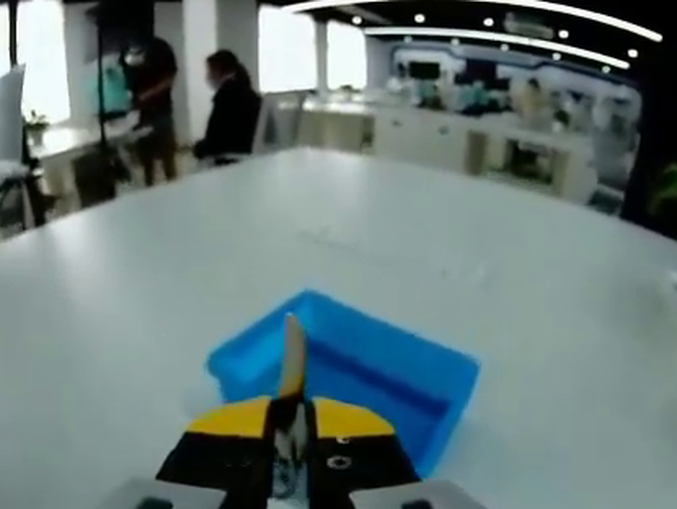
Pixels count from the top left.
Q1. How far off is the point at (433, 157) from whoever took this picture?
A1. 2.47 m.

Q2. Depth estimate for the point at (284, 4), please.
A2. 3.93 m.

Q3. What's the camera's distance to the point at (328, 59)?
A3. 4.71 m.

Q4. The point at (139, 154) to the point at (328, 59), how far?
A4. 3.77 m.

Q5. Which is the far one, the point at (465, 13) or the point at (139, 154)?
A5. The point at (465, 13).

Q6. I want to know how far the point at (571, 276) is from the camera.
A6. 0.46 m.

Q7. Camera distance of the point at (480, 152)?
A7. 2.76 m.

